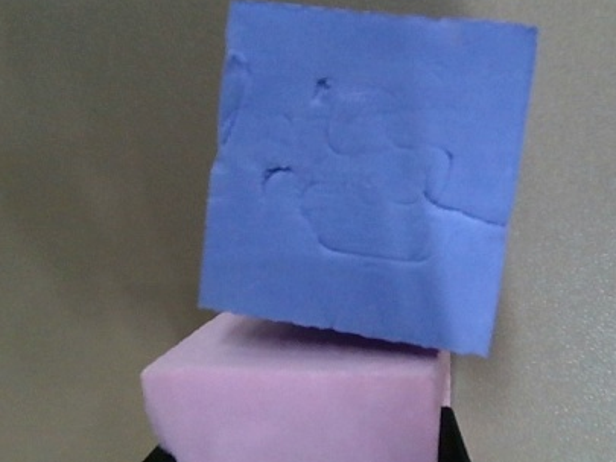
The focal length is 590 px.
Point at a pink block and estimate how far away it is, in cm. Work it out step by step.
Location: (300, 430)
Endpoints: (165, 447), (435, 447)
Size in pixels = 435 - 165 = 270 px
Real size ~ 5.6 cm
Depth = focal length * real size / size in pixels = 590 * 5.6 / 270 = 12.2 cm
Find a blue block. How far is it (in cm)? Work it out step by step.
Location: (364, 172)
Endpoints: (347, 329), (384, 14)
Size in pixels = sqrt((384 - 347)**2 + (329 - 14)**2) = 317 px
Real size ~ 5.8 cm
Depth = focal length * real size / size in pixels = 590 * 5.8 / 317 = 10.8 cm
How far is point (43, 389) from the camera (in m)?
0.195
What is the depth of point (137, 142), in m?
0.180
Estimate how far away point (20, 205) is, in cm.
18.9
